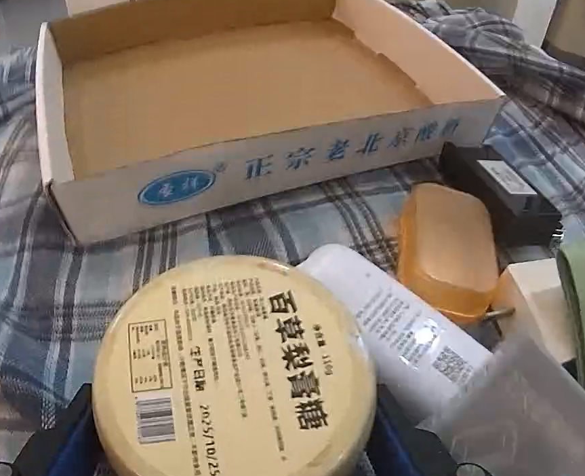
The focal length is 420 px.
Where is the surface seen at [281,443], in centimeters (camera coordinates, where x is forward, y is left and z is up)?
(7.9, 0.1, -4.2)

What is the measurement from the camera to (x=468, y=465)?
0.074m

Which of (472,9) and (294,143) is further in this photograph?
(472,9)

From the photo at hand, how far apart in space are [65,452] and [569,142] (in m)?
0.355

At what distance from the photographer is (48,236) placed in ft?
0.535

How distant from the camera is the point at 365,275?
0.151 meters

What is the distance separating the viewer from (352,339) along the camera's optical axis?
0.319 feet

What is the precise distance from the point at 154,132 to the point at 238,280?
0.469ft

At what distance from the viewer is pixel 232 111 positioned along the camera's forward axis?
0.233m

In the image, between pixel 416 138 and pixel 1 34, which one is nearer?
pixel 416 138

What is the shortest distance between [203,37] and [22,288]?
232 millimetres

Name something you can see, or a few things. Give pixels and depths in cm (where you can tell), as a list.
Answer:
- clear plastic lid (534, 427)
- round yellow tin (236, 386): 8.7 cm
- white tube (398, 325): 13.7 cm
- black adapter (500, 182): 18.3 cm
- orange soap box (446, 250): 16.0 cm

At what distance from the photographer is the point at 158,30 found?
27.3cm

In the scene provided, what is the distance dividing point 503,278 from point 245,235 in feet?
0.362

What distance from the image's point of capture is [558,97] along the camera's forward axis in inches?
10.93

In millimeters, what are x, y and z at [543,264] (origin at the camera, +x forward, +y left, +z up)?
(158, -110, -8)

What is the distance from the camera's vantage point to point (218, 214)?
0.600ft

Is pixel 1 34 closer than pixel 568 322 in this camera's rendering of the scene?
No
